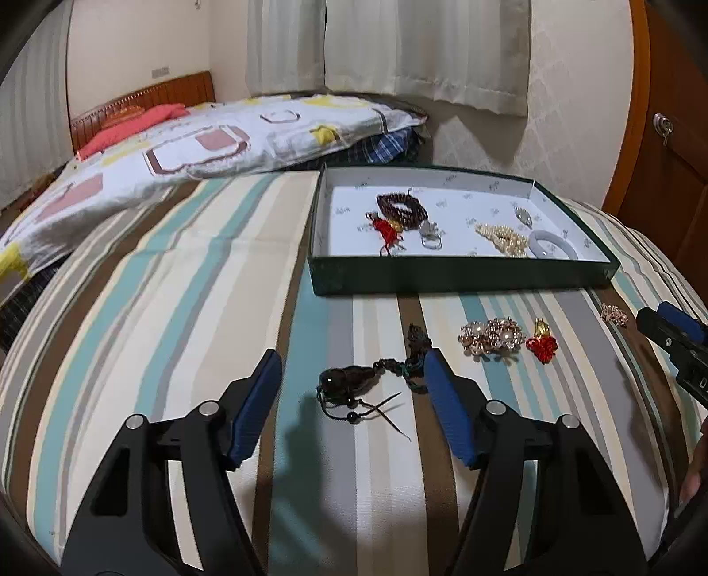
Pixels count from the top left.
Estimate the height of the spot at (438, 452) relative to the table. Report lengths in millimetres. It's 0 mm up.
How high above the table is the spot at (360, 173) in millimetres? Its height is 20 mm.
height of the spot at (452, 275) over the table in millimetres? It's 18 mm up.
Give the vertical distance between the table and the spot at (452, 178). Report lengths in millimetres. Its height is 19 mm.
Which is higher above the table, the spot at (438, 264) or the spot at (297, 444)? The spot at (438, 264) is higher.
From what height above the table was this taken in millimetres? It's 141 mm up.
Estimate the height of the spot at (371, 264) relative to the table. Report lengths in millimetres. Its height is 29 mm.
